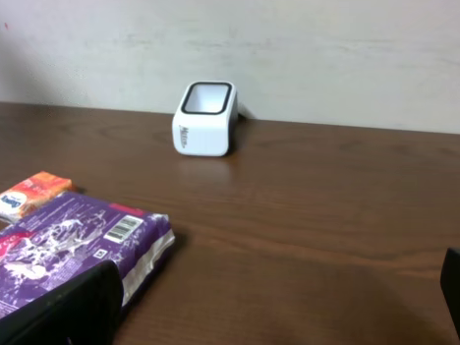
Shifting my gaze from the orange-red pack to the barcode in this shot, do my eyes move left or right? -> right
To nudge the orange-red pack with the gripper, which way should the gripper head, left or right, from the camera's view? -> left
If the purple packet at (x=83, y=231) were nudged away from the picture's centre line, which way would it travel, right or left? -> left
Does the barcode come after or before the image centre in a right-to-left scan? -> after
